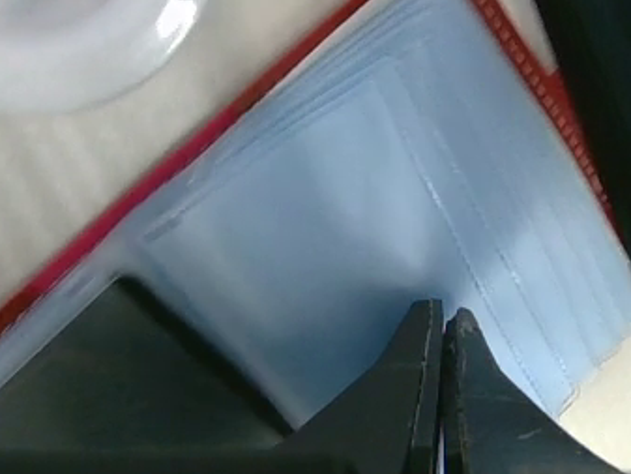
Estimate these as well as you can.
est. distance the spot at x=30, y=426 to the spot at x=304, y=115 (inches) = 2.7
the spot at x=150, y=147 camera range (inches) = 5.1
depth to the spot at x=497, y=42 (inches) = 5.8
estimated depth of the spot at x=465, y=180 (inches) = 5.7
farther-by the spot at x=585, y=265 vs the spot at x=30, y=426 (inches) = 1.5
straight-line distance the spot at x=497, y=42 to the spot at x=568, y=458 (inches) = 3.8
